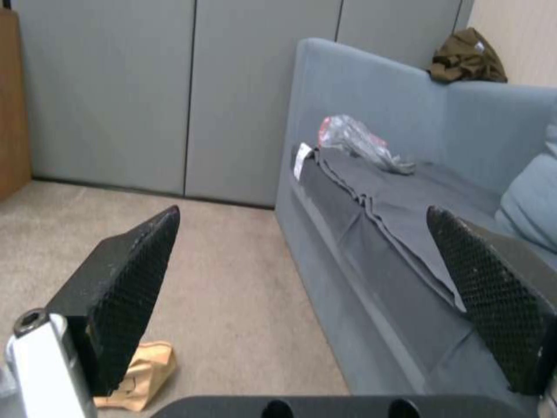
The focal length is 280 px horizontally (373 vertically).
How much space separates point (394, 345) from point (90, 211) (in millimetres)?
977

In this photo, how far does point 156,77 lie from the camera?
1.085 metres

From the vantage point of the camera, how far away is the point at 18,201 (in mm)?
911

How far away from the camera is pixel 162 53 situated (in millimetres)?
1064

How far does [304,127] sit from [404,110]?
42.0cm

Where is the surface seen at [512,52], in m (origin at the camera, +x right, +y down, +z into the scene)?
(0.872, -0.442, 1.054)

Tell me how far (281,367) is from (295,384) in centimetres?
4.2

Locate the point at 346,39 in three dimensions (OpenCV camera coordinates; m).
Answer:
(0.279, -0.532, 1.179)

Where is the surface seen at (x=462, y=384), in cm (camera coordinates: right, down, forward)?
(21.4, 15.3, 32.9)

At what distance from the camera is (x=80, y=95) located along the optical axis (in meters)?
1.051

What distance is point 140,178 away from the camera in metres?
1.188

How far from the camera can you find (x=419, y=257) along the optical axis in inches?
16.50

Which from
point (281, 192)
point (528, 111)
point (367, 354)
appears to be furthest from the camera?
point (281, 192)

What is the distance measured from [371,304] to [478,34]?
106.9 cm

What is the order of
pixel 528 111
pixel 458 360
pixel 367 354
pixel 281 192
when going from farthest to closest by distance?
pixel 281 192 > pixel 528 111 > pixel 367 354 > pixel 458 360

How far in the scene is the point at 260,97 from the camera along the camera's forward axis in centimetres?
118.2

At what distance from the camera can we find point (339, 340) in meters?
0.670

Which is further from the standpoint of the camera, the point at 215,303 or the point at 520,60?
the point at 520,60

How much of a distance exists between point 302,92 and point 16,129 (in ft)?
3.298

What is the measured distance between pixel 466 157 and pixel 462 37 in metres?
0.390

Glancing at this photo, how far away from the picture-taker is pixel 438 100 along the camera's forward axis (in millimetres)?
1158

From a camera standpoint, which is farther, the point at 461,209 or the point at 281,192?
the point at 281,192

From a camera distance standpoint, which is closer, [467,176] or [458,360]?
[458,360]
